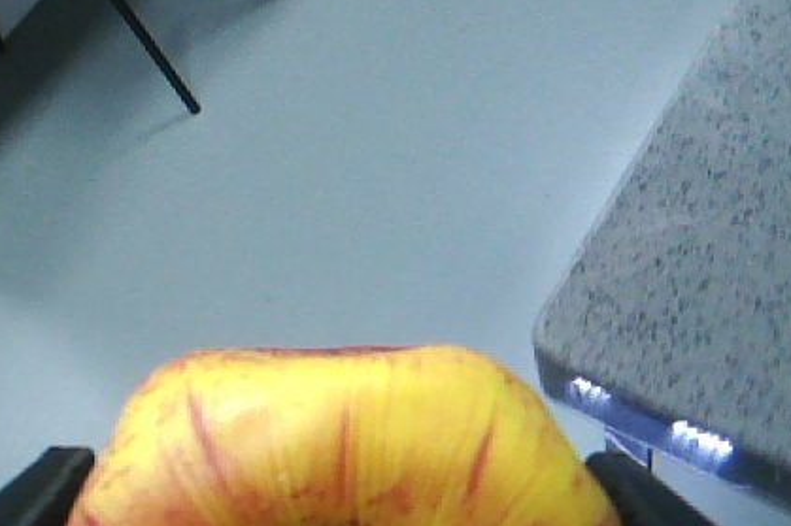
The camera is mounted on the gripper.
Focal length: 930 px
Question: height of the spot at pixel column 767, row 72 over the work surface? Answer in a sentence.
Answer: Its height is 0.0 centimetres.

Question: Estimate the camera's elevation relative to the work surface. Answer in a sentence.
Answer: It's 28.7 centimetres up.

